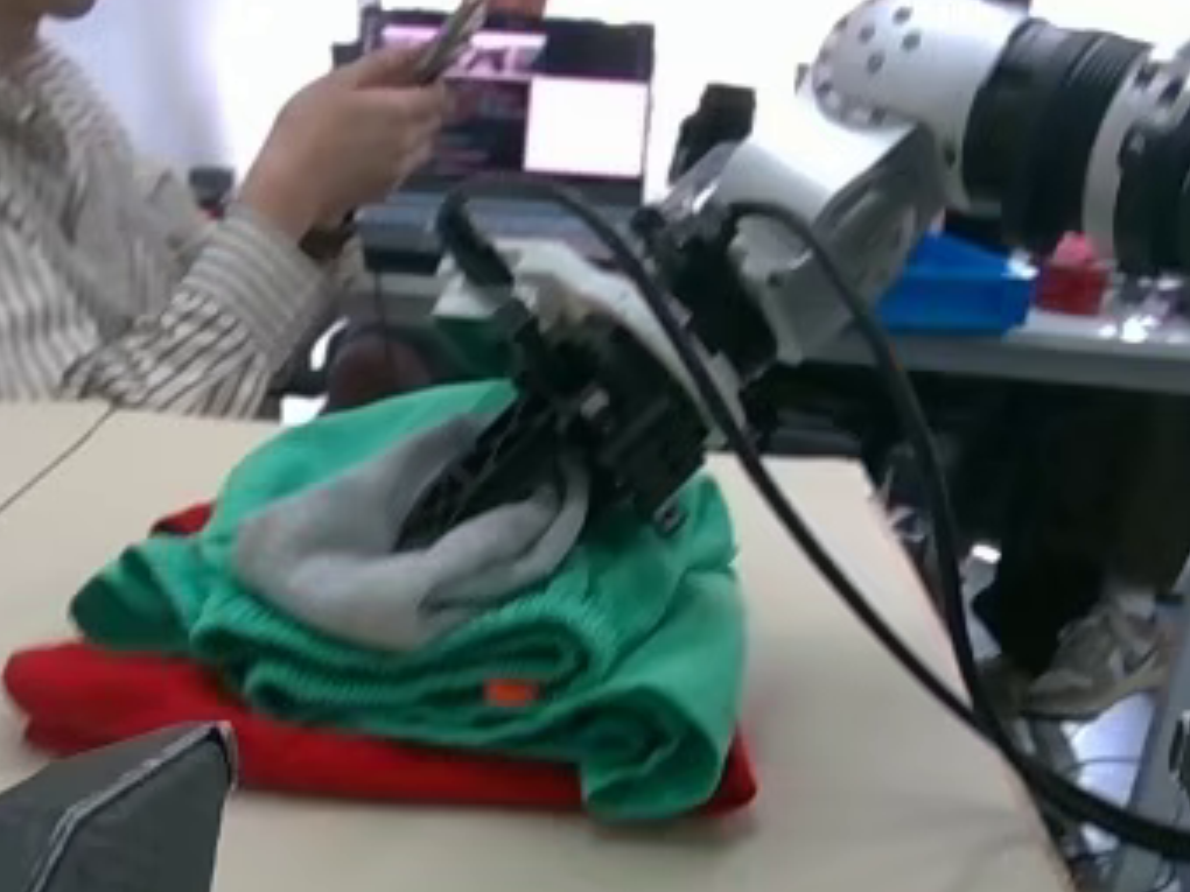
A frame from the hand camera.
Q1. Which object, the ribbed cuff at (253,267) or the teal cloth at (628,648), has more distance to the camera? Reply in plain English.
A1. Checking the ribbed cuff at (253,267) against the teal cloth at (628,648), the farther from the camera turns out to be the ribbed cuff.

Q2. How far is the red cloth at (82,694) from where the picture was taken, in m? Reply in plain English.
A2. Along the camera's viewing axis, the red cloth at (82,694) is 0.408 meters out.

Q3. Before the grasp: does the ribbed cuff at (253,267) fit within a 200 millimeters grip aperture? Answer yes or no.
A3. yes

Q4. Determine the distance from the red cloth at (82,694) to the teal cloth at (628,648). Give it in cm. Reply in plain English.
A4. The distance from the red cloth at (82,694) to the teal cloth at (628,648) is 16.2 centimeters.

